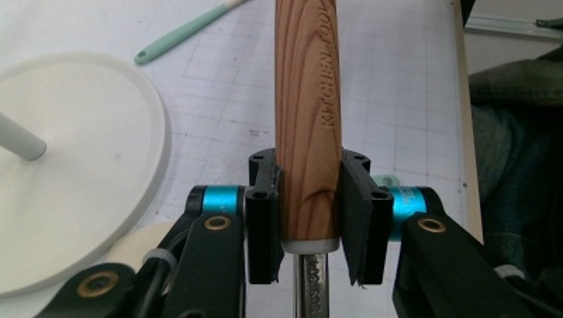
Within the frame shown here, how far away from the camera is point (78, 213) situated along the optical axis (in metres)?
0.210

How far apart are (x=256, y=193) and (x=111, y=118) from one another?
8.58 inches

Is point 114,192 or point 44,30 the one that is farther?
point 44,30

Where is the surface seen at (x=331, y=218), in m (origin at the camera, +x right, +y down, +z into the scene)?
(0.014, 0.017, 0.088)

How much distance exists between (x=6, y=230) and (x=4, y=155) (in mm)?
64

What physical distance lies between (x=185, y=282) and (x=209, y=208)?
31 millimetres

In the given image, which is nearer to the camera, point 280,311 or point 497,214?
point 280,311

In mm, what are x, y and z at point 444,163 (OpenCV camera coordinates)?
(122, 4, 230)

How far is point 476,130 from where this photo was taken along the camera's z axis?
34.7 centimetres

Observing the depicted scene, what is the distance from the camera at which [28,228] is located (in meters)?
0.206

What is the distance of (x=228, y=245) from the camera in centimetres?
6.3

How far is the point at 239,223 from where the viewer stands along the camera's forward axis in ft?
0.233

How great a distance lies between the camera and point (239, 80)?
272 mm

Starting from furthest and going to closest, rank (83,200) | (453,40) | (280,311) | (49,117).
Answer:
1. (453,40)
2. (49,117)
3. (83,200)
4. (280,311)

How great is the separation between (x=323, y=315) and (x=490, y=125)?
0.351m

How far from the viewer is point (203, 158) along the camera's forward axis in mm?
238

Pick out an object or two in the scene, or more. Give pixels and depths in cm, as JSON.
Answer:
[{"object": "metal shank", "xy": [310, 287], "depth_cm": 8.8}]

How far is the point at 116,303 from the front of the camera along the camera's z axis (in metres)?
0.050
